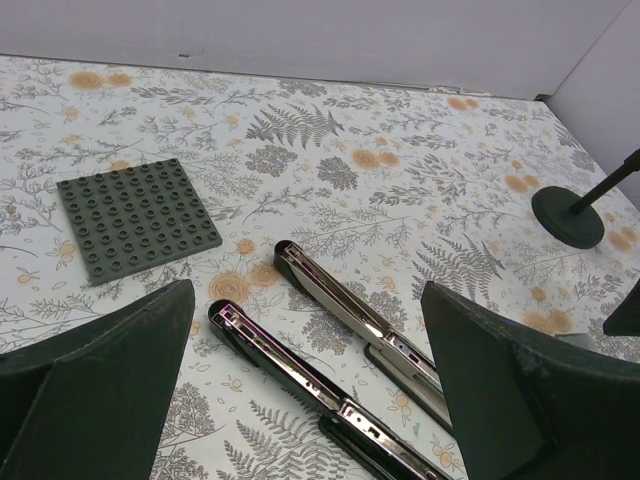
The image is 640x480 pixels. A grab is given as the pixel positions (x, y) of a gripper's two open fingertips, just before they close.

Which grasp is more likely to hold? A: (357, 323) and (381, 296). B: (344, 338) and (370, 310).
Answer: B

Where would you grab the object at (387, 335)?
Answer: [[333, 337], [369, 302]]

